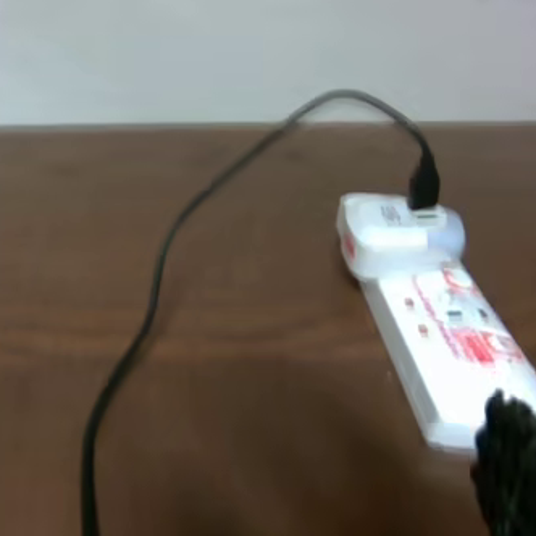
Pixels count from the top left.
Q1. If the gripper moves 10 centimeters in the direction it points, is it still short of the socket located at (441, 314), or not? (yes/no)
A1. Yes.

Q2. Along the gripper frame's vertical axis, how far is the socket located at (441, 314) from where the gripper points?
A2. Down 73 millimeters.

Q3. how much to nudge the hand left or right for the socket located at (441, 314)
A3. Right 131 millimeters.

